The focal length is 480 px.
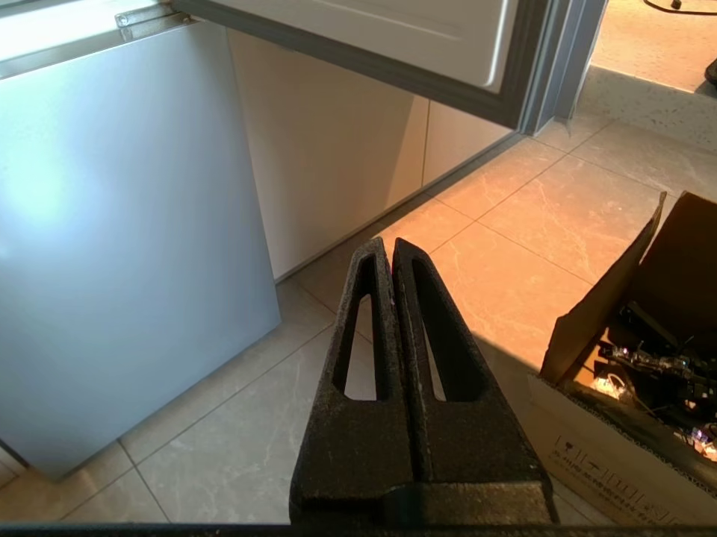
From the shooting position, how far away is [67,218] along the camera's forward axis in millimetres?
718

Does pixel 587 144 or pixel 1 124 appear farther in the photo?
pixel 587 144

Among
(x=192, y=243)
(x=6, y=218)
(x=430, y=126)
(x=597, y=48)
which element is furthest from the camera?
(x=430, y=126)

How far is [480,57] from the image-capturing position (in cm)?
39.6

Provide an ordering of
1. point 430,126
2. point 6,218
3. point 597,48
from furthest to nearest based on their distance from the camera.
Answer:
point 430,126 > point 6,218 > point 597,48

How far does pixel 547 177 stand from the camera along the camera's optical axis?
5.605 feet

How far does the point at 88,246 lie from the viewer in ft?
2.505

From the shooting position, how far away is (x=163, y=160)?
782mm

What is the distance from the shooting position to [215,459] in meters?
1.024

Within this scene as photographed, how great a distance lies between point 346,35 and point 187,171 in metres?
0.443

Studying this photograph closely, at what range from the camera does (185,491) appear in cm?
98.1

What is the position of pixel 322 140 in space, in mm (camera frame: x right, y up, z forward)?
(-88, 300, 1115)

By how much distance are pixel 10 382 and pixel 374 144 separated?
3.077ft

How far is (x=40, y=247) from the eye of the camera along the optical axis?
71.1 cm

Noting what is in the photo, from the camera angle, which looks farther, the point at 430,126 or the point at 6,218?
the point at 430,126

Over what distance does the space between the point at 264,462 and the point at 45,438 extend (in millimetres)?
423

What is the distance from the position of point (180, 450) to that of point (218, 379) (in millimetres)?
183

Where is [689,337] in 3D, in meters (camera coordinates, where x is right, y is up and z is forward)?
(0.740, -0.154, 1.084)

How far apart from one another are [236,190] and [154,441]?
592mm

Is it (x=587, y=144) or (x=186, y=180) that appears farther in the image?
(x=587, y=144)

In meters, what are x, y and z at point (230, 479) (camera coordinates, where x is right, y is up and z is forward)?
(-0.270, -0.441, 0.995)

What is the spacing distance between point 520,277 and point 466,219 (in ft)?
0.912

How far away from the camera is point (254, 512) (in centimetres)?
95.1
